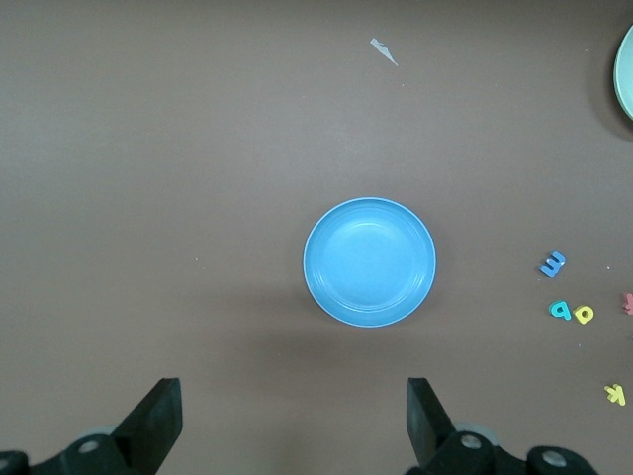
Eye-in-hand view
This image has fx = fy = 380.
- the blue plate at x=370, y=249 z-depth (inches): 23.2
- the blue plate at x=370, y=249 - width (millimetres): 195
